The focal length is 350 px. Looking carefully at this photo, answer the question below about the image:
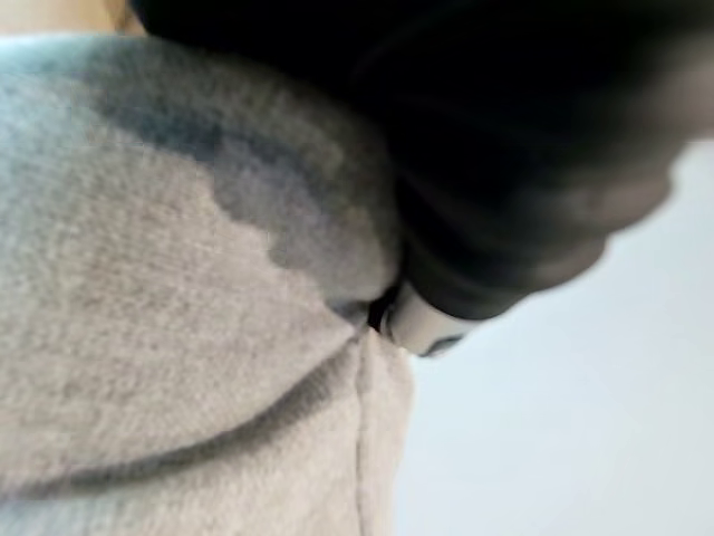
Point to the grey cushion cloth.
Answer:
(169, 336)

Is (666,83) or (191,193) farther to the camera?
(191,193)

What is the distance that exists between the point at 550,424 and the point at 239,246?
657 mm

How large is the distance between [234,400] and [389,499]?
7.1cm

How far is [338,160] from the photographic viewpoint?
6.8 cm

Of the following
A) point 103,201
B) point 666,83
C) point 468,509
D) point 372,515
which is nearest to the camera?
point 666,83

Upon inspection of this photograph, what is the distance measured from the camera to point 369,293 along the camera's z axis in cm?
7.7

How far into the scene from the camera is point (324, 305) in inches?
2.86

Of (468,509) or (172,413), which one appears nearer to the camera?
(172,413)

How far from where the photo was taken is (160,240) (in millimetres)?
63

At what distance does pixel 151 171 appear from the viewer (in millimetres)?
63

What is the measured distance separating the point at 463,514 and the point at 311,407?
621 millimetres

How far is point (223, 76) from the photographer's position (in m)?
0.063

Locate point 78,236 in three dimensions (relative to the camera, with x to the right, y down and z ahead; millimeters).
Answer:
(-48, -9, 59)

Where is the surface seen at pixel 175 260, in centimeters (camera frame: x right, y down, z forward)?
(-3.4, -0.5, 6.4)

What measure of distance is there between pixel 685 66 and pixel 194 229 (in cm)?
7.3

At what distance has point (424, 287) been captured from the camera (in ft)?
0.225

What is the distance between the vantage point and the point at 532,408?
592 mm
